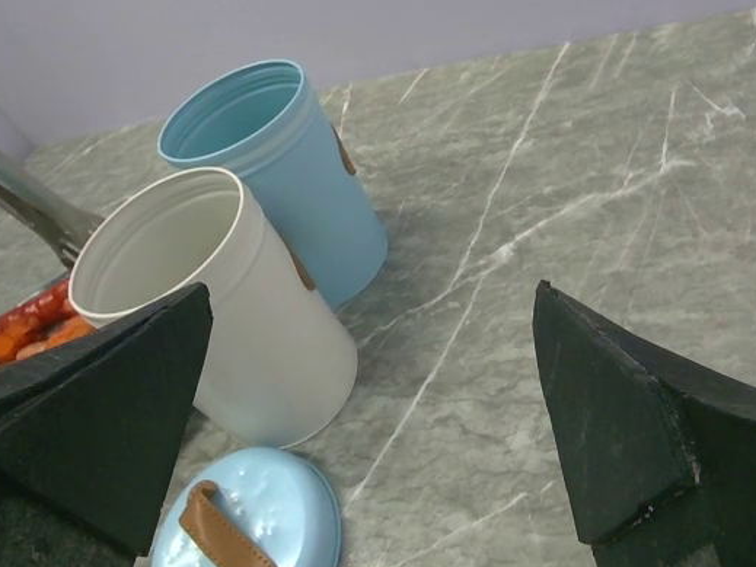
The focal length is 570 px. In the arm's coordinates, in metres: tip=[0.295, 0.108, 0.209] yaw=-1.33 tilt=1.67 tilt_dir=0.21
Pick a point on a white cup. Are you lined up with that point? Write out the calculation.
White cup: at (276, 356)
Spot straight below the gripper: (525, 544)
Error right in the image: about -0.110 m
Error up in the image: about 0.085 m
Image right, in the arm's axes = (cos(yaw), sin(yaw)) = (cos(-1.33), sin(-1.33)) = (0.238, -0.971)
Image up, in the arm's axes = (-sin(yaw), cos(yaw)) = (0.971, 0.238)
Move = error right * image right + error up * image up = -0.110 * (0.238, -0.971) + 0.085 * (0.971, 0.238) = (0.056, 0.127) m
Target = tip + move = (0.295, 0.108) + (0.056, 0.127) = (0.351, 0.235) m
Distance to move = sqrt(0.056^2 + 0.127^2) = 0.139 m
Lined up (within 0.02 m)? 0.139 >= 0.02, so no
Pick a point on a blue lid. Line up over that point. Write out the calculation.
Blue lid: at (248, 529)
Spot straight below the gripper: (525, 544)
Error right in the image: about -0.142 m
Error up in the image: about 0.012 m
Image right, in the arm's axes = (cos(yaw), sin(yaw)) = (cos(-1.33), sin(-1.33)) = (0.238, -0.971)
Image up, in the arm's axes = (-sin(yaw), cos(yaw)) = (0.971, 0.238)
Move = error right * image right + error up * image up = -0.142 * (0.238, -0.971) + 0.012 * (0.971, 0.238) = (-0.022, 0.141) m
Target = tip + move = (0.295, 0.108) + (-0.022, 0.141) = (0.273, 0.249) m
Distance to move = sqrt((-0.022)^2 + 0.141^2) = 0.143 m
Lined up already (within 0.02 m)? 0.143 >= 0.02, so no
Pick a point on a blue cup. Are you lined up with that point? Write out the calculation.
Blue cup: at (277, 174)
Spot straight below the gripper: (525, 544)
Error right in the image: about -0.100 m
Error up in the image: about 0.186 m
Image right, in the arm's axes = (cos(yaw), sin(yaw)) = (cos(-1.33), sin(-1.33)) = (0.238, -0.971)
Image up, in the arm's axes = (-sin(yaw), cos(yaw)) = (0.971, 0.238)
Move = error right * image right + error up * image up = -0.100 * (0.238, -0.971) + 0.186 * (0.971, 0.238) = (0.157, 0.141) m
Target = tip + move = (0.295, 0.108) + (0.157, 0.141) = (0.452, 0.249) m
Distance to move = sqrt(0.157^2 + 0.141^2) = 0.211 m
Lined up (within 0.02 m)? 0.211 >= 0.02, so no
